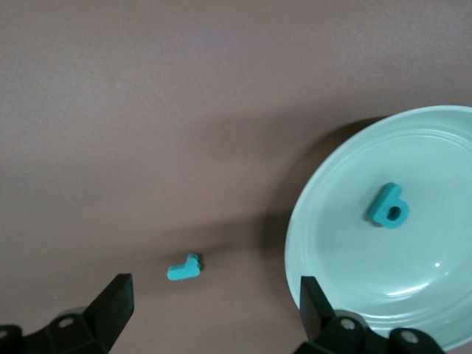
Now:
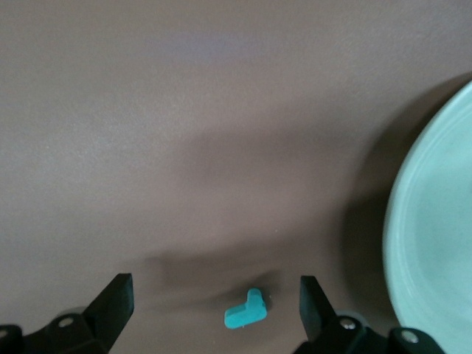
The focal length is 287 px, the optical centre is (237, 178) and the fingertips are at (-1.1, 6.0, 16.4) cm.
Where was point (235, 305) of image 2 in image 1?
[177, 264]
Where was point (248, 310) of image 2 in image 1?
[186, 268]
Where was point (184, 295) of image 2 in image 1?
[138, 251]
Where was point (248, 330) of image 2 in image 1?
[184, 283]
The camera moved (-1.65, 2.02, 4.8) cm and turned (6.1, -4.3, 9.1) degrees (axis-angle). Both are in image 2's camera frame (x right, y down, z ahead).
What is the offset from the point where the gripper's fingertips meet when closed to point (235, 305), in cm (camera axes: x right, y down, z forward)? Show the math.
Match in image 1: (177, 264)
Lens distortion: small
With the camera's turn undone = (177, 264) rotated by (-6.1, 4.3, -9.1) degrees = (214, 304)
Shift in x = 214 − 235 = -21 px
Pixels from centre = 214 − 237 = -23 px
Depth = (focal length × move right − pixels from centre × move ahead) ÷ shift = (287 × (-1.65) − (-23) × 4.8) ÷ (-21) = (-473.55 − (-110.4)) ÷ (-21) = -363.15 ÷ (-21) = 17.3 cm
Right of the camera ≈ -0.2 cm
Down from the camera ≈ 7.8 cm
From the fingertips = (right, down, depth) − fingertips = (-0.2, 7.8, 17.3) − (-1.1, 6.0, 16.4) = (0.9, 1.8, 0.9) cm
Between the fingers? no
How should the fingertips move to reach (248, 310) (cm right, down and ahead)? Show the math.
Match in image 1: (186, 268)
Lens distortion: small
With the camera's turn undone = (186, 268) rotated by (-6.1, 4.3, -9.1) degrees = (224, 307)
Shift in x = 224 − 248 = -24 px
Pixels from centre = 224 − 237 = -13 px
Depth = (focal length × move right − pixels from centre × move ahead) ÷ shift = (287 × (-1.65) − (-13) × 4.8) ÷ (-24) = (-473.55 − (-62.4)) ÷ (-24) = -411.15 ÷ (-24) = 17.1 cm
Right of the camera = (x − centre x) × depth ÷ focal length = (248 − 237) × 17.1 ÷ 287 = 0.7 cm
Down from the camera = (y − centre y) × depth ÷ focal length = (310 − 178) × 17.1 ÷ 287 = 7.9 cm
From the fingertips = (right, down, depth) − fingertips = (0.7, 7.9, 17.1) − (-1.1, 6.0, 16.4) = (1.8, 1.9, 0.7) cm
Between the fingers? no
